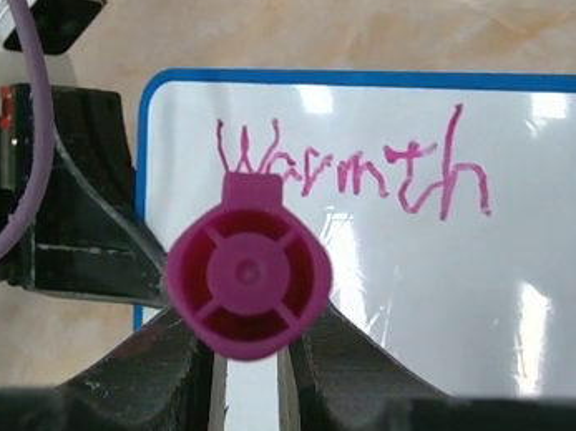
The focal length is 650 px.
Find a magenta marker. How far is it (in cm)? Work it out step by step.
Pixel: (249, 276)
Opposite edges: (206, 214), (298, 336)
Span in the image = sqrt((298 - 206)**2 + (336 - 214)**2) = 153 px
Real span ~ 1.6 cm
Depth = focal length * real span / span in the image = 650 * 1.6 / 153 = 6.8 cm
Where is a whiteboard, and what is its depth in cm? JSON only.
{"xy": [533, 234], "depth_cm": 21.1}
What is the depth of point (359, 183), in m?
0.24
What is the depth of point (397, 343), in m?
0.24
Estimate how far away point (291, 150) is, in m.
0.26
